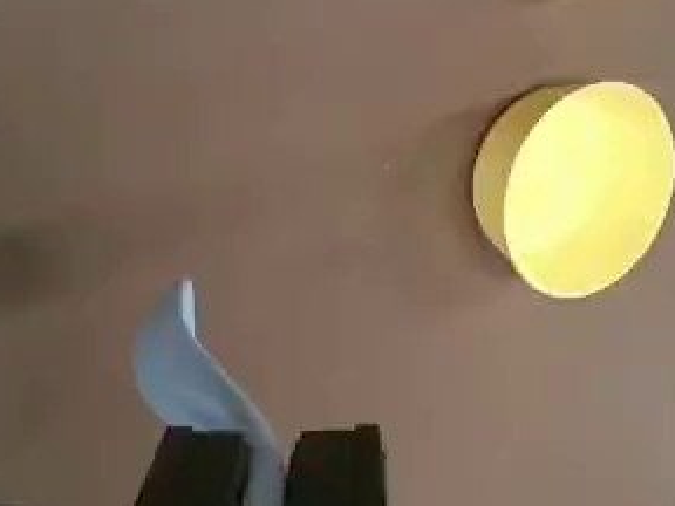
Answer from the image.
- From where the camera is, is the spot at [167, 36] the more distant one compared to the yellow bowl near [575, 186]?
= no
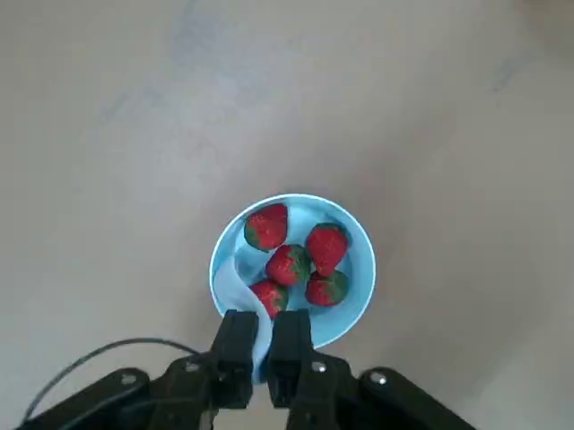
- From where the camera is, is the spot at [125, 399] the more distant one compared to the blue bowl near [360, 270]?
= no
